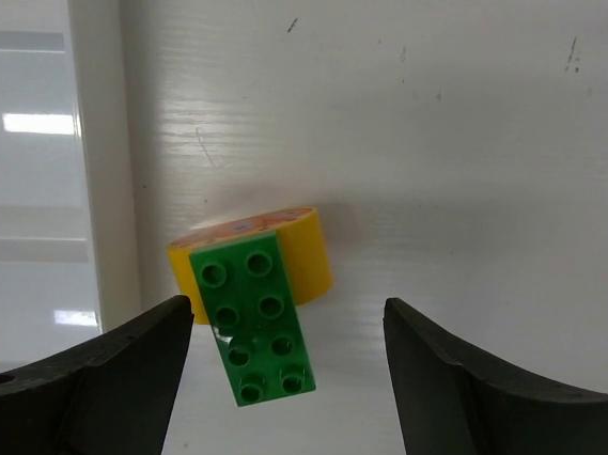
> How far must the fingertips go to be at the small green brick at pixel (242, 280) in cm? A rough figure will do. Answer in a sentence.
From the fingertips, the distance to the small green brick at pixel (242, 280) comes to 2 cm.
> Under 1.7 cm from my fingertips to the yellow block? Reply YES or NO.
NO
